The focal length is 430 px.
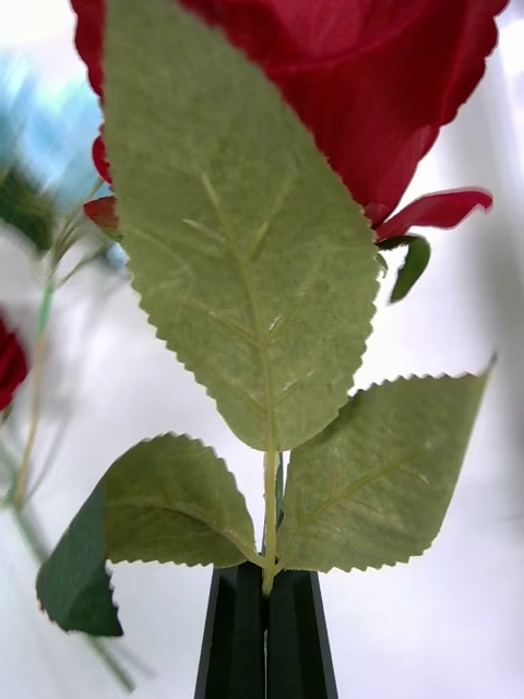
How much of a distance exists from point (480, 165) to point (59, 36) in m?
0.270

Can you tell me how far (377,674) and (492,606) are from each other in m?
0.094

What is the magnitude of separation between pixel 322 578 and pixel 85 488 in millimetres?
178

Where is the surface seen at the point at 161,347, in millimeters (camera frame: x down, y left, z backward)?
(-2, 63, -286)

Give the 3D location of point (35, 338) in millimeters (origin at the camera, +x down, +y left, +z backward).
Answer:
(-9, 154, -297)

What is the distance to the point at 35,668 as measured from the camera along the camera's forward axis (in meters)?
0.334

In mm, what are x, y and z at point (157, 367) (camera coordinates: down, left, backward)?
(11, 66, -288)

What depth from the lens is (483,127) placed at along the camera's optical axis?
24.4 cm

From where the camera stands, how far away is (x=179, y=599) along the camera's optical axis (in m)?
0.310

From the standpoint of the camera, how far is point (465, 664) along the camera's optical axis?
0.290 m

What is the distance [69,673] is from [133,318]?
0.284m

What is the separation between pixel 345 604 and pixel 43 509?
0.228 metres

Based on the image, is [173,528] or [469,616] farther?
[469,616]

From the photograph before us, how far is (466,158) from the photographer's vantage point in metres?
0.247

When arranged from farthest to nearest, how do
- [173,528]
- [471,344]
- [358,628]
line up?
[358,628], [471,344], [173,528]

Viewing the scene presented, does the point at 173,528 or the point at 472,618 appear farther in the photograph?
the point at 472,618

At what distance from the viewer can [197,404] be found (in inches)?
11.35

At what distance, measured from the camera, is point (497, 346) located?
0.259m

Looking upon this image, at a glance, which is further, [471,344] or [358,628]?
[358,628]

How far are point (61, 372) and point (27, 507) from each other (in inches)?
4.24

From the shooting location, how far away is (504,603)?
0.281 metres

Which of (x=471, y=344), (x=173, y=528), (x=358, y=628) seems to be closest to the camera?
(x=173, y=528)

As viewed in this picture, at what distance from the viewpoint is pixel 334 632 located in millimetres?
298
